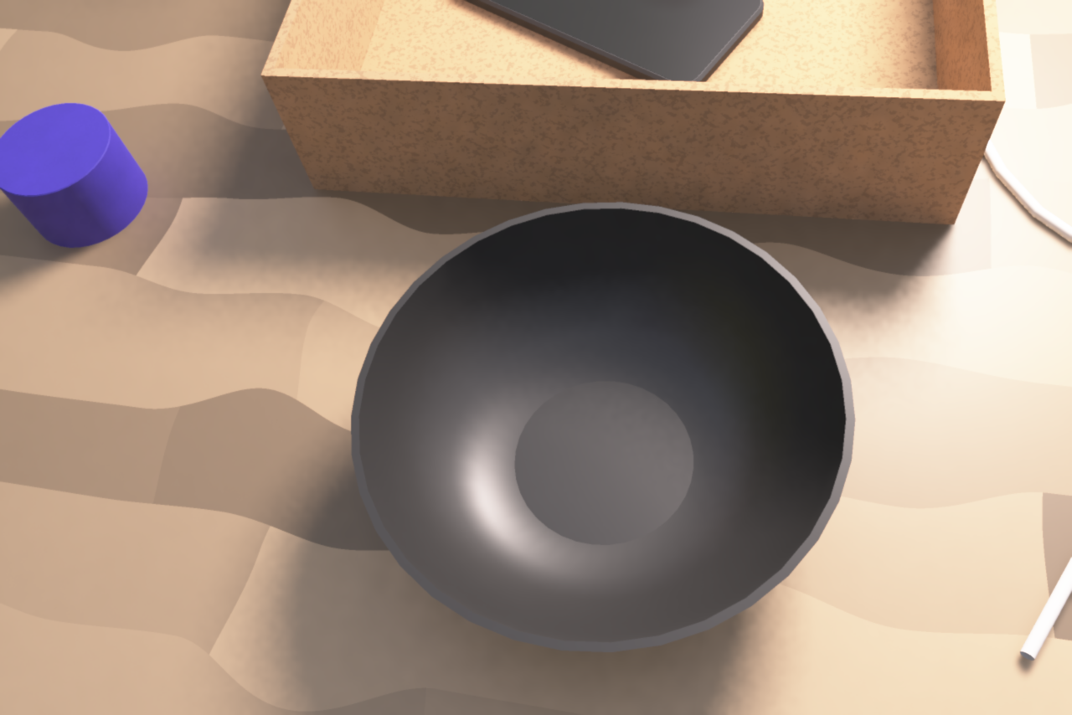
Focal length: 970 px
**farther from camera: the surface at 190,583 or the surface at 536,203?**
surface at 536,203

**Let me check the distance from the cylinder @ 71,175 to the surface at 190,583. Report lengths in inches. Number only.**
7.9

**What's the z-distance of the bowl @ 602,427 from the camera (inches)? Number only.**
15.5

